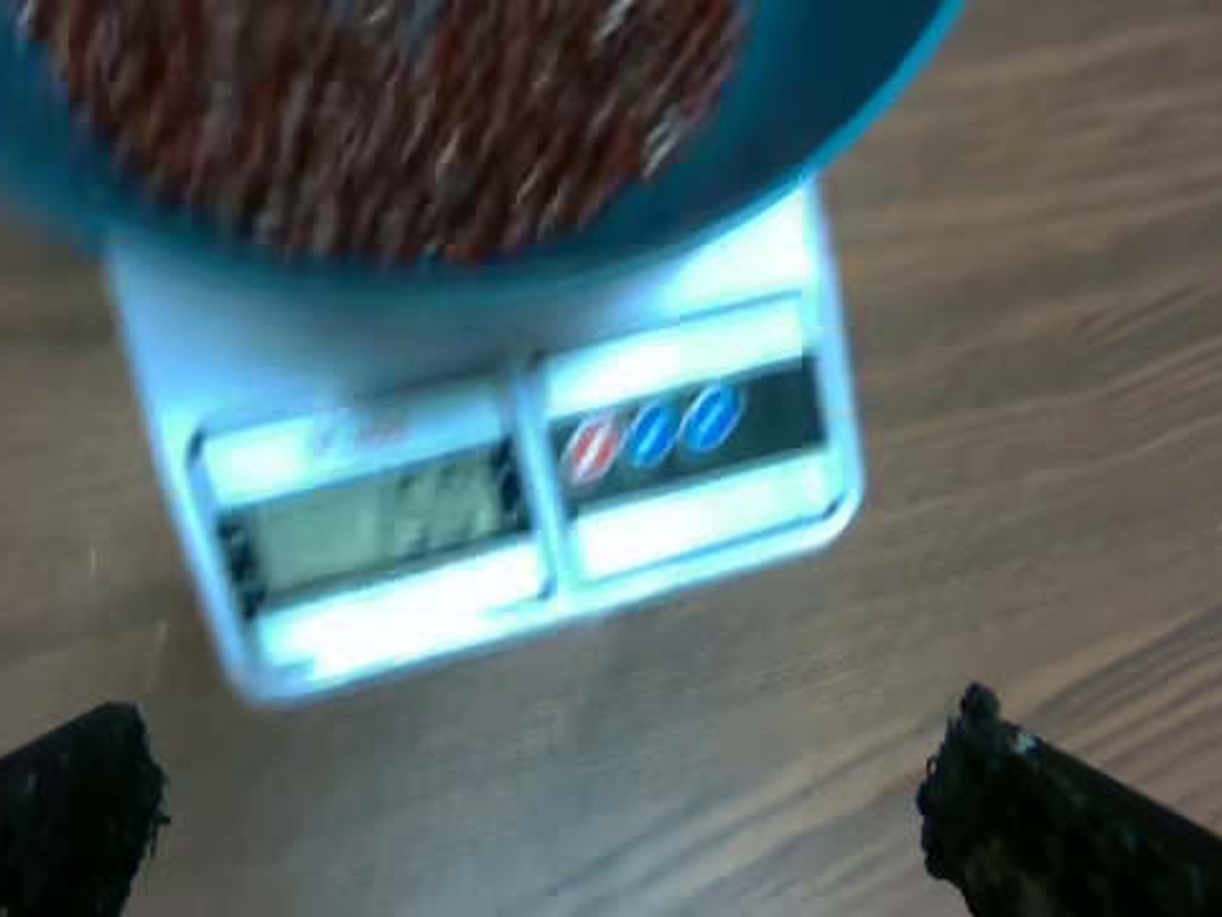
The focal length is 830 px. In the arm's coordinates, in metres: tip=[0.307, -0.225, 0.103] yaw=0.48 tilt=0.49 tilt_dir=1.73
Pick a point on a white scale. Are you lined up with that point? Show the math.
White scale: pixel (459, 472)
Spot straight below the gripper: (488, 610)
Error right in the image ≈ -0.006 m
Error up in the image ≈ 0.031 m
Image right, in the arm's axes = (cos(yaw), sin(yaw)) = (cos(0.48), sin(0.48)) = (0.887, 0.462)
Image up, in the arm's axes = (-sin(yaw), cos(yaw)) = (-0.462, 0.887)
Move = error right × image right + error up × image up = -0.006 × (0.887, 0.462) + 0.031 × (-0.462, 0.887) = (-0.020, 0.025) m
New position = tip + move = (0.307, -0.225) + (-0.020, 0.025) = (0.287, -0.200) m
Length of the move = √((-0.020)² + 0.025²) = 0.032 m
Lined up (within 0.02 m)? 0.032 ≥ 0.02, so no
